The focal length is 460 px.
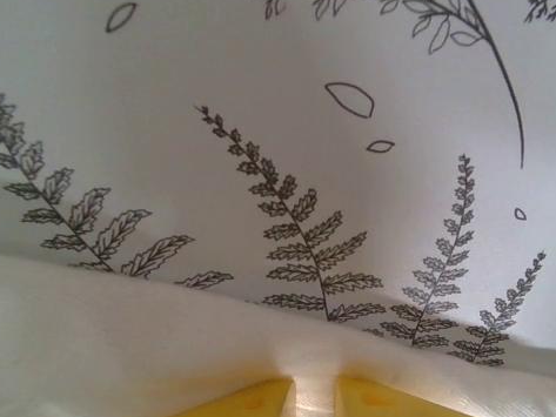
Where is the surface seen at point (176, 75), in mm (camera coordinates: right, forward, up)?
(-14, 67, 19)

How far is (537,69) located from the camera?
0.071 m

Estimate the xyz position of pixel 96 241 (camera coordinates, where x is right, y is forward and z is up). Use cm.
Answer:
(-2.9, 7.5, -0.5)

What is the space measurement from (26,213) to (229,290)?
0.035m

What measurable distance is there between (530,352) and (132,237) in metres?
0.086

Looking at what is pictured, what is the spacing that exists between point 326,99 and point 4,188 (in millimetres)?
50

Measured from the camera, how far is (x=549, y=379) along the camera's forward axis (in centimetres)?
9.8

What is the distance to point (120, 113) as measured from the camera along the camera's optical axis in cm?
6.8

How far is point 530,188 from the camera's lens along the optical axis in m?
0.080

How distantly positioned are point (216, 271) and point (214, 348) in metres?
0.015

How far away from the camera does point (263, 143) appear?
0.236 ft

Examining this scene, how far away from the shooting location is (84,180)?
7.1cm

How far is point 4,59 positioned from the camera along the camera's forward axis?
64 mm

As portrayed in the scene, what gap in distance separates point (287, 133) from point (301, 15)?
0.017 metres

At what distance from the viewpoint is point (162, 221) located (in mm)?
75

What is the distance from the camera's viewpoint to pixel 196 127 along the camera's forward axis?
0.070 meters

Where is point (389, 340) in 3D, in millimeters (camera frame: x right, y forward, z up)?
(23, 90, -27)

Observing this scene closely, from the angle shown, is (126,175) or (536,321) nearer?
(126,175)

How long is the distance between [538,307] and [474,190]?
0.109 ft
